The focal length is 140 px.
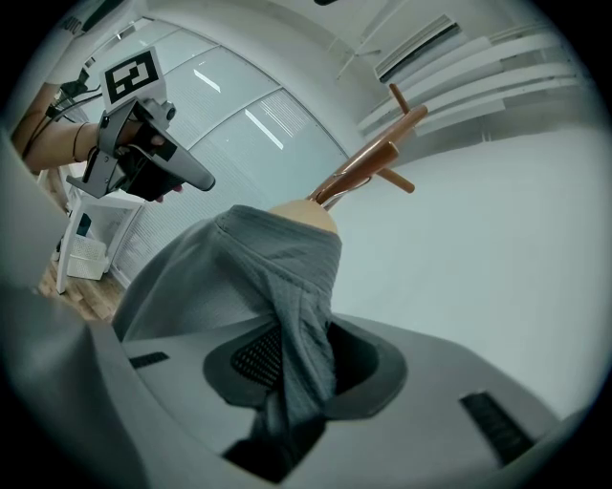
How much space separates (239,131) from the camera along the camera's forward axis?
32.62 inches

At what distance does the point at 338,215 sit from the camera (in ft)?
3.715

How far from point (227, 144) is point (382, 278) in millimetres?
1213

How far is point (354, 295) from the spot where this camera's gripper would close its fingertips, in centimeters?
48.0

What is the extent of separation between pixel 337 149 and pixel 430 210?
3.027ft

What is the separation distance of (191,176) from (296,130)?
1.150 metres

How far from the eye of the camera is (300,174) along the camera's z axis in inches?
40.57

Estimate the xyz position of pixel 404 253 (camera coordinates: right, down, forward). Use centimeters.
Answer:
(37.2, 4.3, 48.7)

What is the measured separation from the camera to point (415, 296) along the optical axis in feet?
1.172

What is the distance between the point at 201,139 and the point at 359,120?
1.366 meters

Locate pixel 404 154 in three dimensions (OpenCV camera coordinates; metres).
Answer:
(0.957, -0.872, 1.139)

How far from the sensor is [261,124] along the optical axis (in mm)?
873

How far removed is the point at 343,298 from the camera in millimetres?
545

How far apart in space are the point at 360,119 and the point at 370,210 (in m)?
1.019

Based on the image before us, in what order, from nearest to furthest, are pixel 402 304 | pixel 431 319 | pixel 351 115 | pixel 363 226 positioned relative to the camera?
pixel 431 319 < pixel 402 304 < pixel 363 226 < pixel 351 115

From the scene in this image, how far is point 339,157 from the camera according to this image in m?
1.118

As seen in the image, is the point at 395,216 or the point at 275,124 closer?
the point at 395,216

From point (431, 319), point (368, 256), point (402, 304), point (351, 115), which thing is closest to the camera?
point (431, 319)

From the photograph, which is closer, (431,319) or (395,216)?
(431,319)

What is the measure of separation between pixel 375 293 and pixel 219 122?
1371 millimetres

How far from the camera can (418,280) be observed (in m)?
0.383

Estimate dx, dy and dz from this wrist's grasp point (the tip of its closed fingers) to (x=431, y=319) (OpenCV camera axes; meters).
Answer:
(0.332, 0.149, 0.174)

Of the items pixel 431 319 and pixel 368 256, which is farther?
pixel 368 256

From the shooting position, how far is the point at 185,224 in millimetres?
804

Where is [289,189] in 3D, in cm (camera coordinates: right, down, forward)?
(-13.0, -38.7, 101.6)

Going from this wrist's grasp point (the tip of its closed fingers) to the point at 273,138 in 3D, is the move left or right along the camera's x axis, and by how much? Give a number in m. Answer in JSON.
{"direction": "left", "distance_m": 0.239}

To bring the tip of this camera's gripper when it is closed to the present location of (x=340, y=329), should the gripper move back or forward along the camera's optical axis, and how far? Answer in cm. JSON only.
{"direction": "back", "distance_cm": 2.5}
